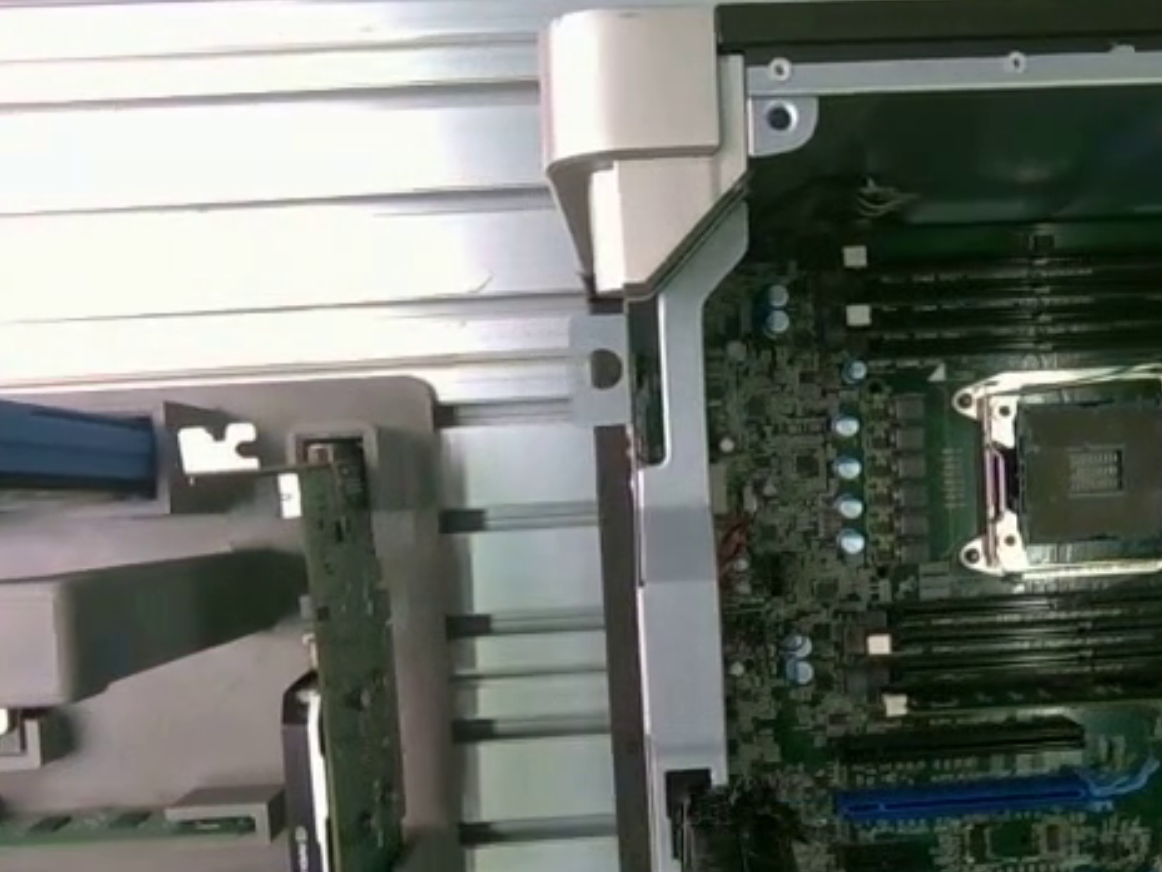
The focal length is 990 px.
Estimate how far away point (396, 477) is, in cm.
34.4
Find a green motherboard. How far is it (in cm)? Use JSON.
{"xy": [1063, 675], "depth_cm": 35.8}
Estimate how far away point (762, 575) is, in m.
0.353
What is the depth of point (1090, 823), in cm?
36.3
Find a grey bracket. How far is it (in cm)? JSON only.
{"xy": [602, 399], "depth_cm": 21.9}
